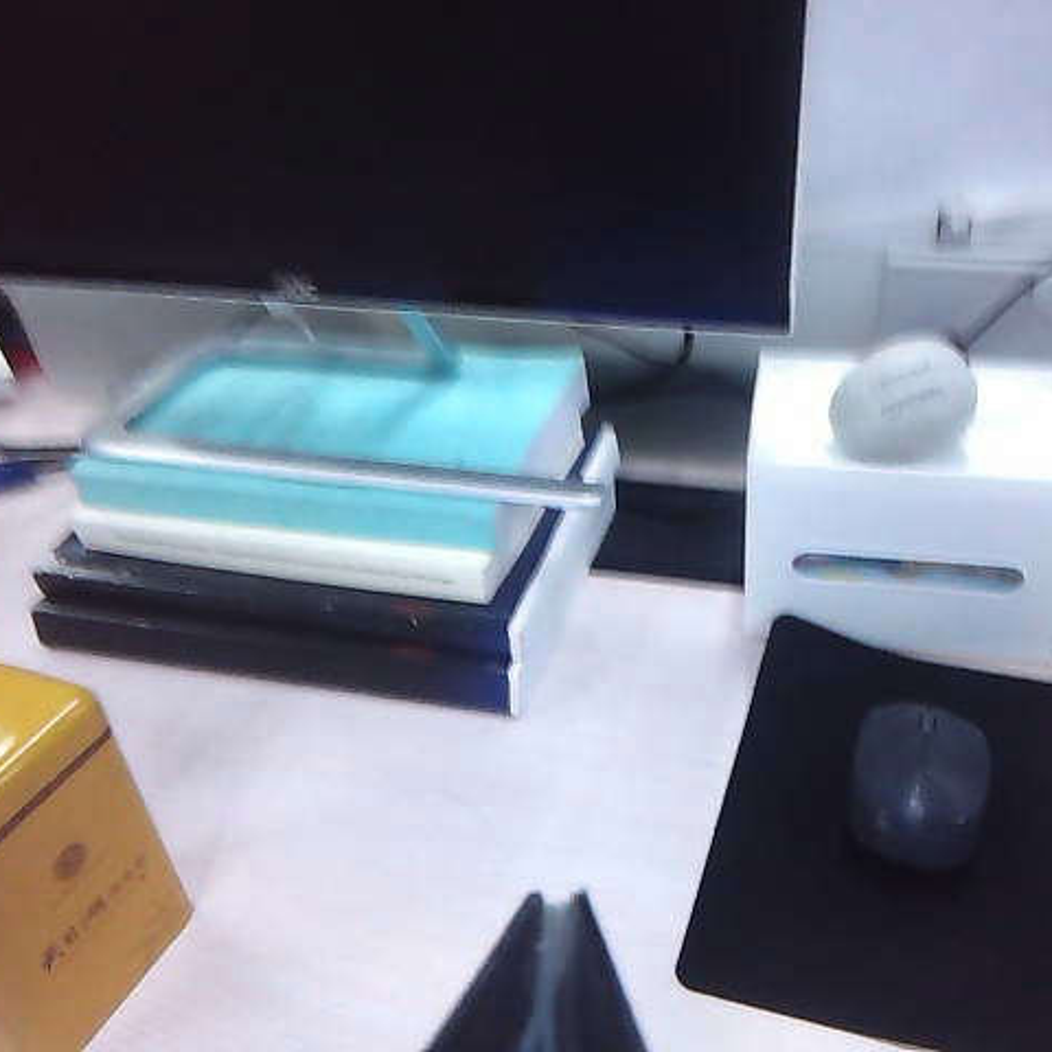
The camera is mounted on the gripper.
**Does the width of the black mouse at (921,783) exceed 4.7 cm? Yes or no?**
Yes.

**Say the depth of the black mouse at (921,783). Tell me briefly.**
Along the camera's viewing axis, the black mouse at (921,783) is 44.9 cm out.

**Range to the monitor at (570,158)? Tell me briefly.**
Measured from the camera, the monitor at (570,158) is 46.6 cm away.

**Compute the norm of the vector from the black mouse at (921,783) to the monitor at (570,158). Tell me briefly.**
distance from the black mouse at (921,783) to the monitor at (570,158) is roughly 32.8 cm

